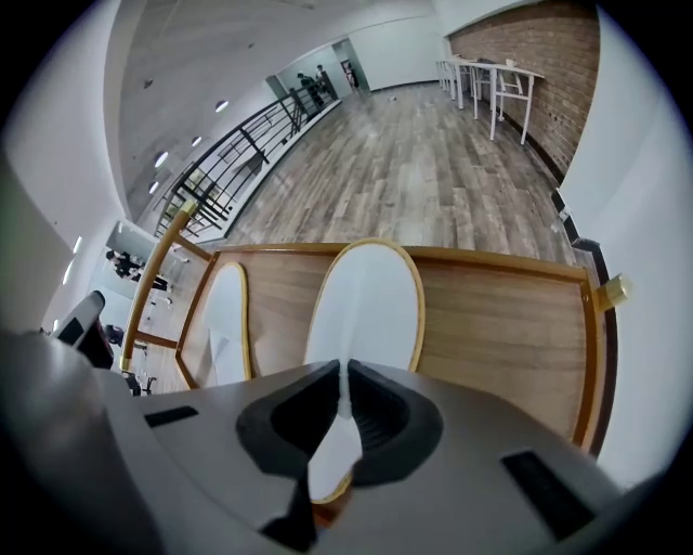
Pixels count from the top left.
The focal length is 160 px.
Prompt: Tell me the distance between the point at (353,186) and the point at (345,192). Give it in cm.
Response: Approx. 8.7 centimeters.

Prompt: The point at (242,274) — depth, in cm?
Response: Approx. 25.8 centimeters.

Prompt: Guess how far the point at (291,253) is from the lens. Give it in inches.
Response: Approx. 9.1 inches.

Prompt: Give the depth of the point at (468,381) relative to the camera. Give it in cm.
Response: Approx. 9.8 centimeters.

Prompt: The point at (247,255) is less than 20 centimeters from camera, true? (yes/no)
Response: No.

